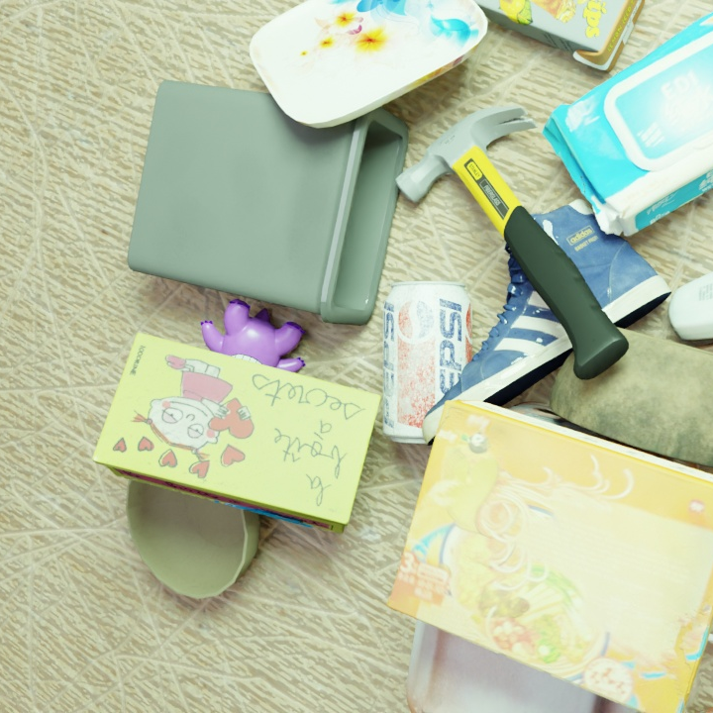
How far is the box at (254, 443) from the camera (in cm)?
79.8
